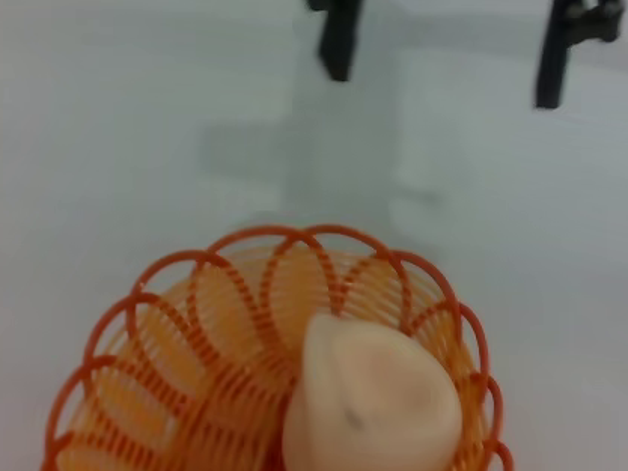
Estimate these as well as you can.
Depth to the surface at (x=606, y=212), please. Depth: 474 millimeters.
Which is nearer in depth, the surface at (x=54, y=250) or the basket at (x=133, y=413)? I'd say the basket at (x=133, y=413).
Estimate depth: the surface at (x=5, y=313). It's roughly 402 millimeters from the lens.
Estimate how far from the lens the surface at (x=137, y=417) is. Depth: 345 millimeters.
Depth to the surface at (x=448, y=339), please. The camera is 371 millimeters from the surface at (x=448, y=339).
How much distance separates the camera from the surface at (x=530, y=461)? 356 millimeters, roughly.
